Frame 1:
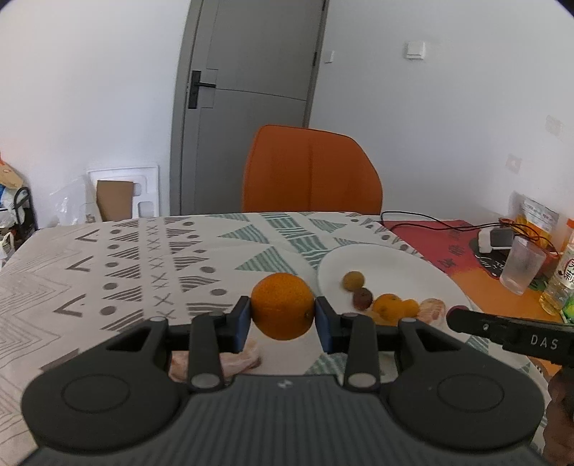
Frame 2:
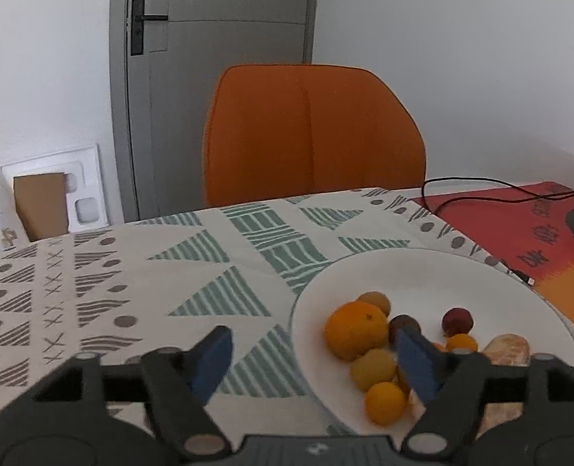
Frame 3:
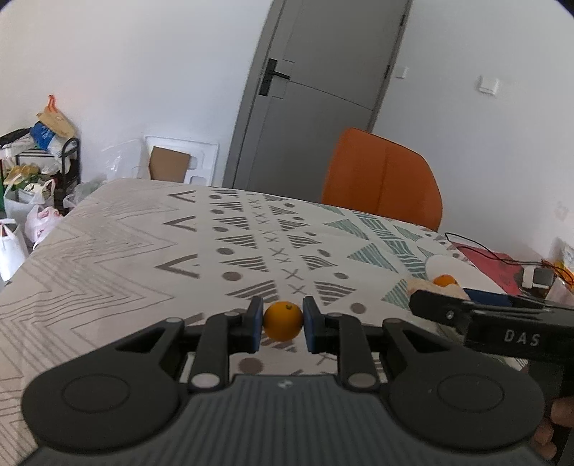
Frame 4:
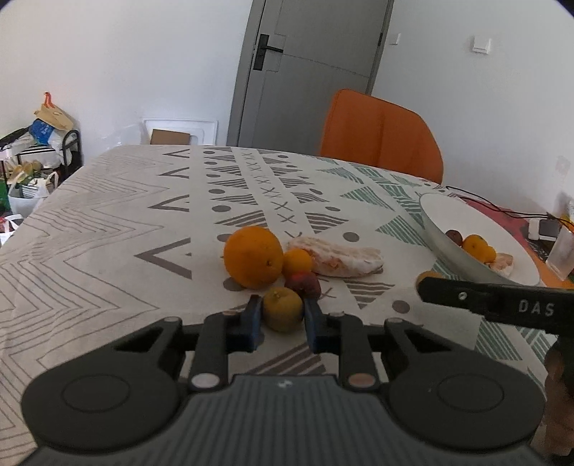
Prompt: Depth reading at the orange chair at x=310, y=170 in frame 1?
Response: ~32.0 inches

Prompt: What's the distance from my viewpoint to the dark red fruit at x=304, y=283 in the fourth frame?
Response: ~6.8 inches

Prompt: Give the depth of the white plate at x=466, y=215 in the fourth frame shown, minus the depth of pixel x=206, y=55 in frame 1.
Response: -34.3 inches

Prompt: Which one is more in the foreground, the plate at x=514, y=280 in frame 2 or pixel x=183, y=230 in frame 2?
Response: The plate at x=514, y=280 in frame 2

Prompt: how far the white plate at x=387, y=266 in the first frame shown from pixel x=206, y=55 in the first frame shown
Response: ~59.7 inches

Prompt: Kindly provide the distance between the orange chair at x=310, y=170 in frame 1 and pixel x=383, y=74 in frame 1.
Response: ~28.5 inches

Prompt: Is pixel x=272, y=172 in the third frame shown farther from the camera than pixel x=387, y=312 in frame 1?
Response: Yes

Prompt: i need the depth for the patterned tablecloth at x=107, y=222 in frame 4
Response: ~8.1 inches

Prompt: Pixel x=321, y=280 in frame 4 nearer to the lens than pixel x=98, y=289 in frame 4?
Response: No

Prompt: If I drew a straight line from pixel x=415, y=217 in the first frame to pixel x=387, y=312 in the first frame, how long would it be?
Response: ~20.7 inches

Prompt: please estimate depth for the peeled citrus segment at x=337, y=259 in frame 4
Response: ~8.0 inches

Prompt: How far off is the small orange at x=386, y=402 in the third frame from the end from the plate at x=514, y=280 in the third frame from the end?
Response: ~6.6 inches

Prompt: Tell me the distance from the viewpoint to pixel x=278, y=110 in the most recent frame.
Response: ~59.3 inches

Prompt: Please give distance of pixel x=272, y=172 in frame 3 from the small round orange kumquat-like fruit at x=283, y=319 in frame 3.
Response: ~63.2 inches

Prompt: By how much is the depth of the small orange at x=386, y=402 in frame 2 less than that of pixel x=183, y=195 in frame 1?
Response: 54.4 inches

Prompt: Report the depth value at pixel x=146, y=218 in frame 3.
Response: ~11.7 inches

